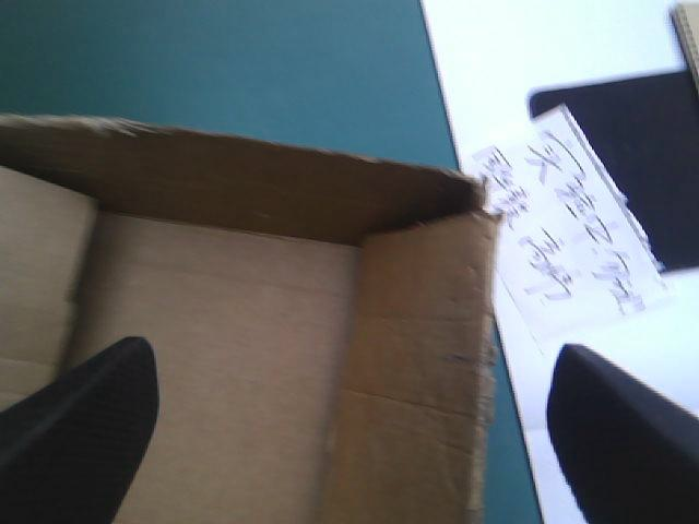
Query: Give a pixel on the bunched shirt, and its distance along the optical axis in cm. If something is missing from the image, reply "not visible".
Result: not visible
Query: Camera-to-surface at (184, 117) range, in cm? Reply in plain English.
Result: Estimated at 34.8 cm.
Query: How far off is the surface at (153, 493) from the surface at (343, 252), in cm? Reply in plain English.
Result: It's about 16.8 cm.
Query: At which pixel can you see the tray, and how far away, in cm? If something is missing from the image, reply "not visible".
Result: (251, 296), 32.0 cm
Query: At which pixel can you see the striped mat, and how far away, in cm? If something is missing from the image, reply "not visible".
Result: not visible
